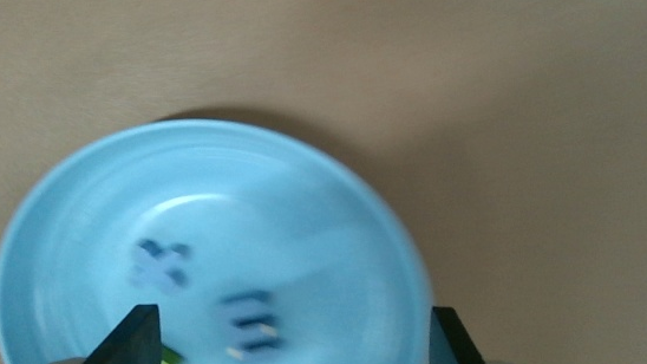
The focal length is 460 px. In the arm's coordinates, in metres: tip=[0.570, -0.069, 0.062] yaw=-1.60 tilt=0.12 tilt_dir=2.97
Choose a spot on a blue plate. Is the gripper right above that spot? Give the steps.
Blue plate: pixel (285, 277)
Going straight down, the gripper lands at: (304, 260)
Error right in the picture ≈ -0.010 m
Error up in the picture ≈ -0.009 m
Picture right, in the arm's axes = (cos(yaw), sin(yaw)) = (cos(-1.60), sin(-1.60)) = (-0.029, -1.000)
Picture up, in the arm's axes = (-sin(yaw), cos(yaw)) = (1.000, -0.029)
Move = error right × picture right + error up × picture up = -0.010 × (-0.029, -1.000) + (-0.009) × (1.000, -0.029) = (-0.009, 0.010) m
New position = tip + move = (0.570, -0.069) + (-0.009, 0.010) = (0.561, -0.059) m
Length of the move = √((-0.009)² + 0.010²) = 0.013 m
Lined up (within 0.02 m)? 0.013 < 0.02, so yes
